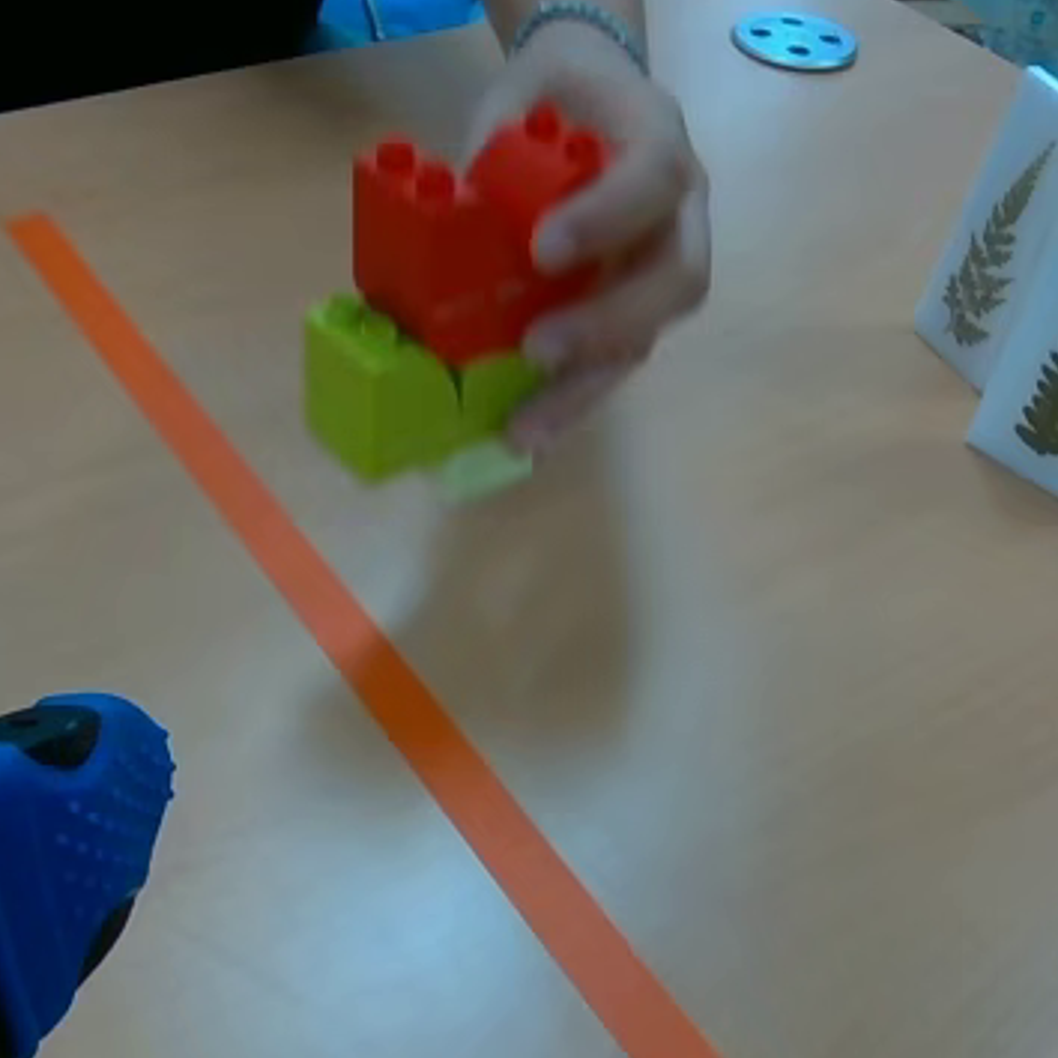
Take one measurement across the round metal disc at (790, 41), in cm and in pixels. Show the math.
Actual size ≈ 6.8 cm
Endpoints: (736, 41), (856, 41)
Size in the image = 856 - 736 = 120 px
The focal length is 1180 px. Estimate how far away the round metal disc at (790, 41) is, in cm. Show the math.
Depth = focal length × actual size / size in the image = 1180 × 6.8 / 120 = 66.9 cm
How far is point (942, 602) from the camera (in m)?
0.40
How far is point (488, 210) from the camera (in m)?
0.29
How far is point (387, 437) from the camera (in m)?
0.32
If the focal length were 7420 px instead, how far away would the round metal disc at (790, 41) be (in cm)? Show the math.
Depth = focal length × actual size / size in the image = 7420 × 6.8 / 120 = 420.5 cm
